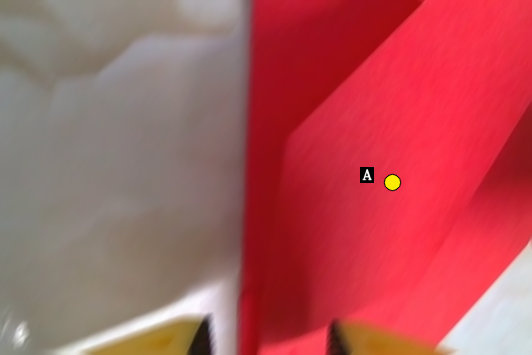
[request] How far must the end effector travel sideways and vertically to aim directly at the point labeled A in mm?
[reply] right by 26 / up by 26
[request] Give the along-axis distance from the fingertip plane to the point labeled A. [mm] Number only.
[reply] 20
